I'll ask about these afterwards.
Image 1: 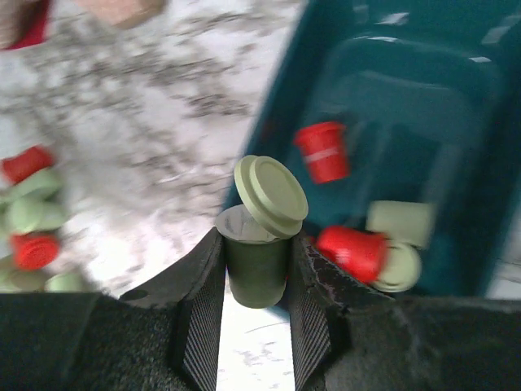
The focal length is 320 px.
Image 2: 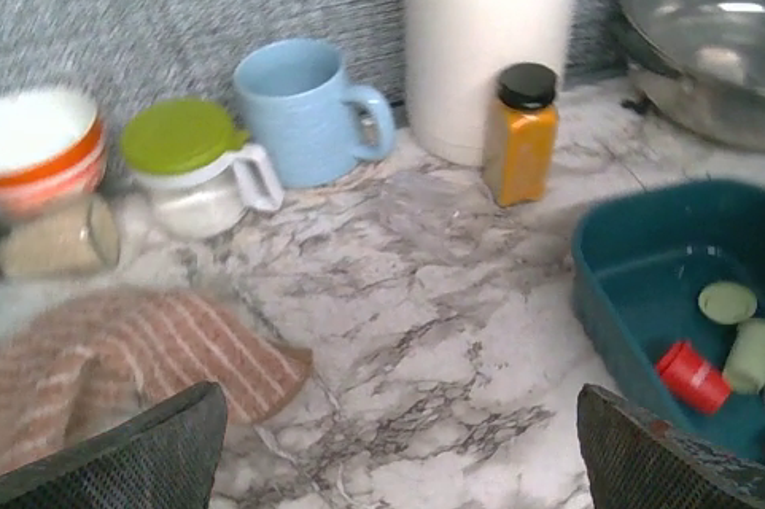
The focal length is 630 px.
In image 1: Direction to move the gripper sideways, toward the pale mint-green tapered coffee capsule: left.
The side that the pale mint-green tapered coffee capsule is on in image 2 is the right.
